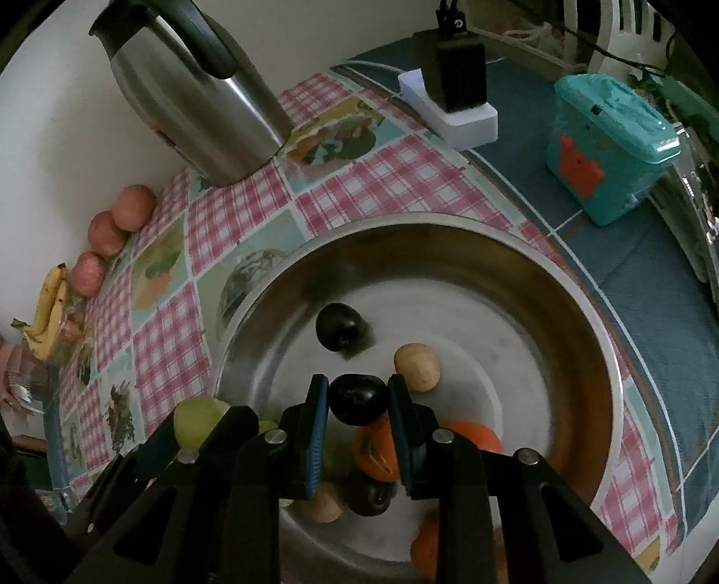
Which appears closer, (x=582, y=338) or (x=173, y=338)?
(x=582, y=338)

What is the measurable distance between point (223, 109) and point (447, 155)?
0.681 ft

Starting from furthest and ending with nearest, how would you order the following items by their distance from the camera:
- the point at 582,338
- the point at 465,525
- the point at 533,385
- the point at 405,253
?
the point at 405,253, the point at 533,385, the point at 582,338, the point at 465,525

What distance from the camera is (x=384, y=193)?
20.5 cm

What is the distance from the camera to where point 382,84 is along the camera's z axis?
27.0cm

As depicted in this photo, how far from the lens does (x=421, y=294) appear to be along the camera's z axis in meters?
0.166

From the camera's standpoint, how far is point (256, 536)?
3.9 cm

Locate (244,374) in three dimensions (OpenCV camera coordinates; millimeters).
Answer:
(-74, 52, 167)

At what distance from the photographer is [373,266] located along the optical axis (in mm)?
171

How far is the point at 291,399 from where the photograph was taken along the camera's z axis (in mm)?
169

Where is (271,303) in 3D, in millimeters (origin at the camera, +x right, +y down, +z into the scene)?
(-54, 7, 170)

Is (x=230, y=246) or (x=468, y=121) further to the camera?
(x=230, y=246)

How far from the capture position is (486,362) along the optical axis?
5.63 inches

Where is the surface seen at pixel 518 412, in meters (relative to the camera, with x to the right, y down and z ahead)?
(0.086, 0.063, 0.126)

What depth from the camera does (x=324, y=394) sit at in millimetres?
107

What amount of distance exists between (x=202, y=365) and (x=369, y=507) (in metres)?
0.169

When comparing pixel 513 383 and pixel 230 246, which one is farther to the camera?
pixel 230 246

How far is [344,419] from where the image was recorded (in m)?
0.113

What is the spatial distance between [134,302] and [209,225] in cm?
14.5

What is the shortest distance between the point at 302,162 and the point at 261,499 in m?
0.265

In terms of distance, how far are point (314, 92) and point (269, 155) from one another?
0.131 metres

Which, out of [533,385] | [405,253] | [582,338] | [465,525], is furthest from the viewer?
[405,253]

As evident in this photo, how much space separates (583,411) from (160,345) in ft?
1.106
